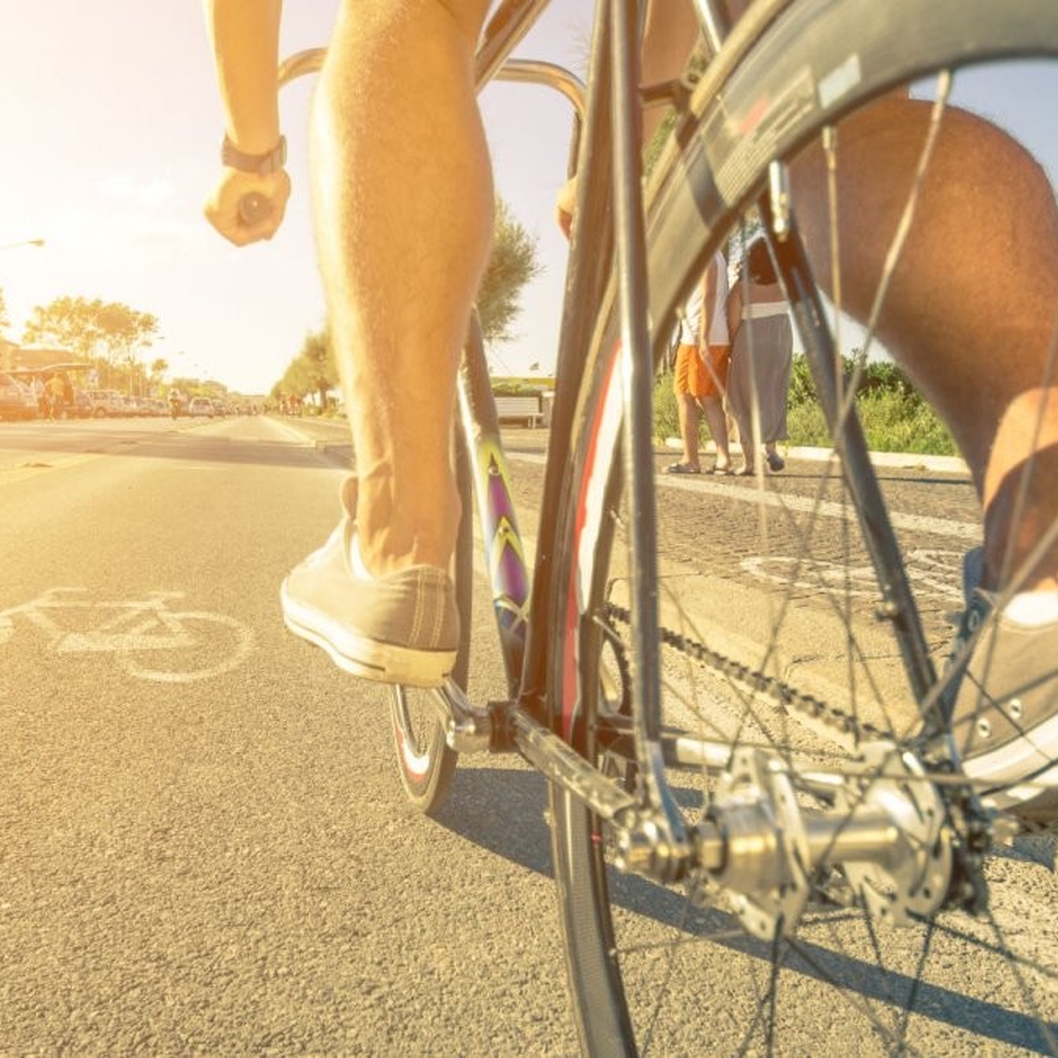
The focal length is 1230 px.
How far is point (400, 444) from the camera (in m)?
1.373
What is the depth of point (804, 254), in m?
1.055
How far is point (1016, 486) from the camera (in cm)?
96.4
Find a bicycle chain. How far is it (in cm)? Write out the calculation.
Location: (760, 682)
Edge pixels: (605, 608), (891, 739)
Size in the image = √((891 - 605)² + (739 - 608)²) = 315 px
Actual size ≈ 28.8 cm
Distance from the camera = focal length × actual size / size in the image = 1230 × 28.8 / 315 = 112.5 cm
